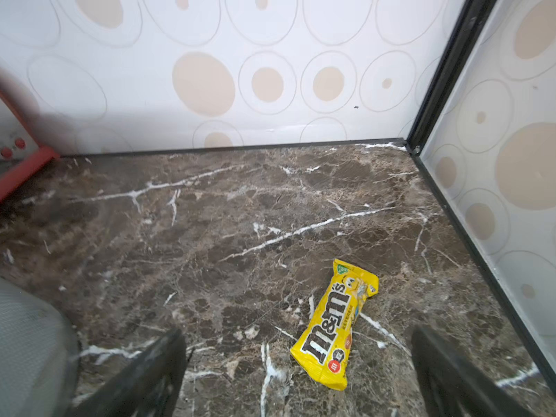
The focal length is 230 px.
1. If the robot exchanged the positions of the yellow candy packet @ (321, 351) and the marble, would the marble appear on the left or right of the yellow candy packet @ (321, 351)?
right
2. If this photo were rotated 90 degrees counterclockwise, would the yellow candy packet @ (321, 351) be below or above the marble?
above
